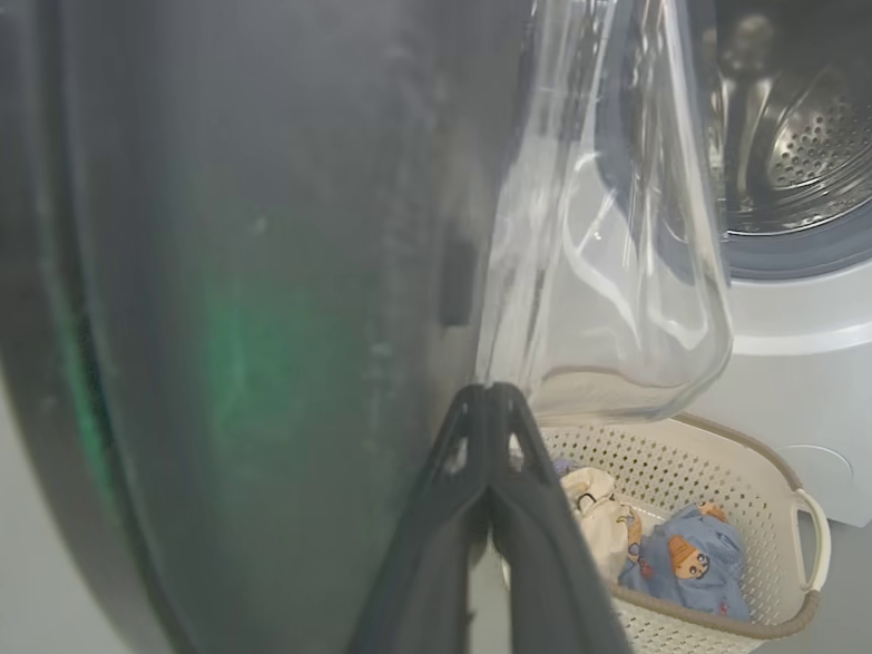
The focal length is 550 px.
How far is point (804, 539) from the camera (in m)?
0.658
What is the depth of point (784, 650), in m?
0.542
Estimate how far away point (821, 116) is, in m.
0.475
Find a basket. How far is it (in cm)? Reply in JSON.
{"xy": [678, 462], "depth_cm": 62.7}
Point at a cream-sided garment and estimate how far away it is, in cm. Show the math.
Pixel: (609, 524)
Opposite edges: (581, 468), (627, 561)
Apparent size = √((627 - 581)² + (561 - 468)²) = 104 px
Real size ≈ 9.7 cm
Distance = focal length × real size / apparent size = 550 × 9.7 / 104 = 51.3 cm
